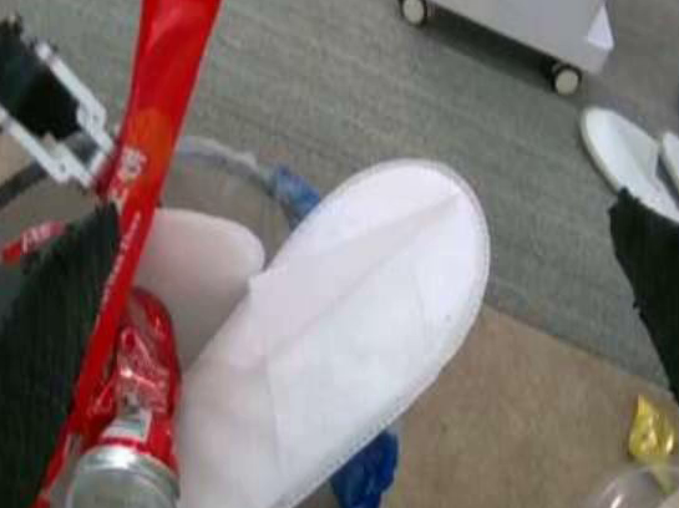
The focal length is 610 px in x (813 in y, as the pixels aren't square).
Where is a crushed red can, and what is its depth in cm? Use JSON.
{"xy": [121, 503], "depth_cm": 28.1}
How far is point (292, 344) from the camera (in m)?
0.314
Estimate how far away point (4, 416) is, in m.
0.081
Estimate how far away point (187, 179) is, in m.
0.369
